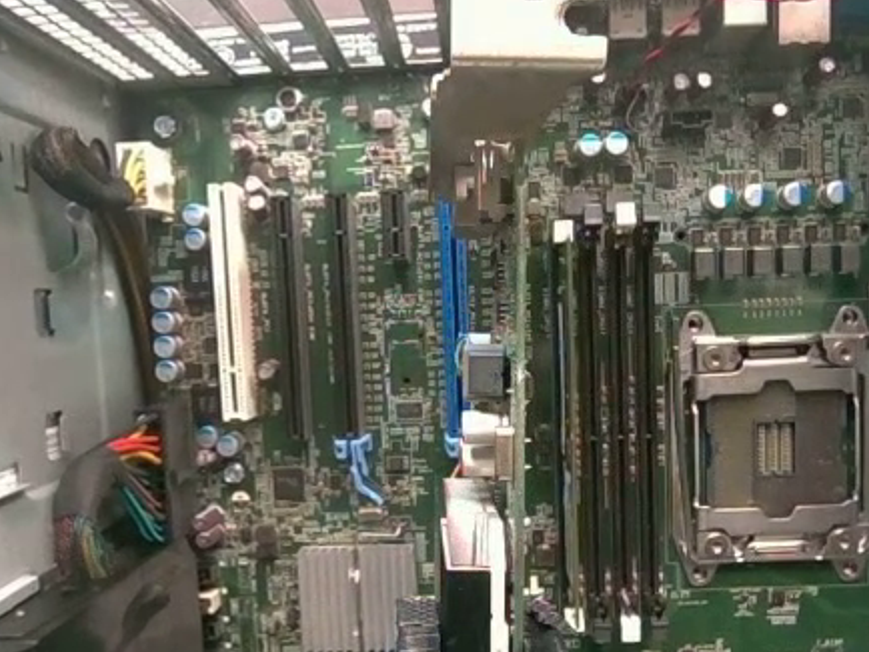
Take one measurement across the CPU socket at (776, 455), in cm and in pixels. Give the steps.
Actual span: about 8.3 cm
Opposite edges: (773, 336), (779, 560)
Apparent span = sqrt((779 - 773)^2 + (560 - 336)^2) = 224 px
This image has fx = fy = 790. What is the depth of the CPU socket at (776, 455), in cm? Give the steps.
Distance = focal length * actual span / apparent span = 790 * 8.3 / 224 = 29.3 cm
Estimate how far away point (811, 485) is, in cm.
29.0
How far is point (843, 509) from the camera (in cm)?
29.0
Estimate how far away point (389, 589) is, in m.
0.298
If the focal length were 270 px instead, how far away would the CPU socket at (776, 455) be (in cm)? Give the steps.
Distance = focal length * actual span / apparent span = 270 * 8.3 / 224 = 10.0 cm
